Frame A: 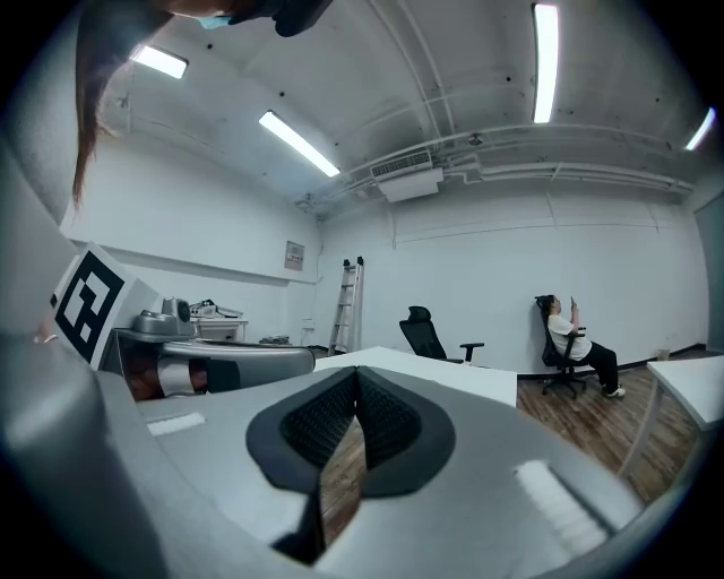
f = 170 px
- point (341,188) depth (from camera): 280 cm
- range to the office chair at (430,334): 163 cm
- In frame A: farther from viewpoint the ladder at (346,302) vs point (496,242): the ladder at (346,302)
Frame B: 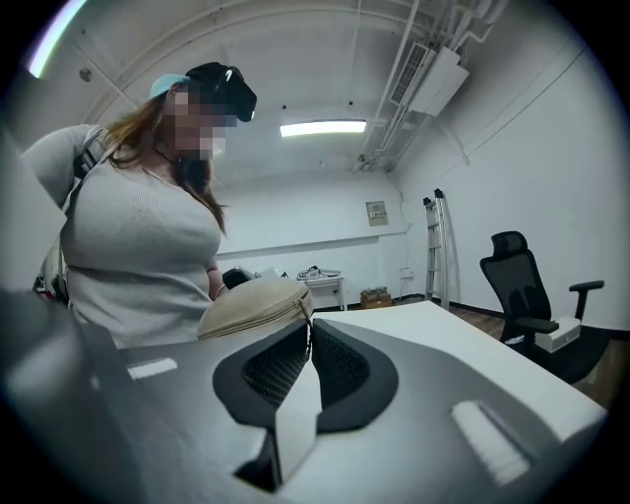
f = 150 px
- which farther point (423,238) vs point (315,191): point (315,191)
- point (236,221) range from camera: 303 cm
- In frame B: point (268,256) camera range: 294 cm
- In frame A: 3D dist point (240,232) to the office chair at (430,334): 293 cm
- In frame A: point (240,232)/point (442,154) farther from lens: point (240,232)
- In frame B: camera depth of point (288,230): 294 cm
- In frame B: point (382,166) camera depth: 294 cm
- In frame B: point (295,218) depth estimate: 297 cm
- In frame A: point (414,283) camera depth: 251 cm
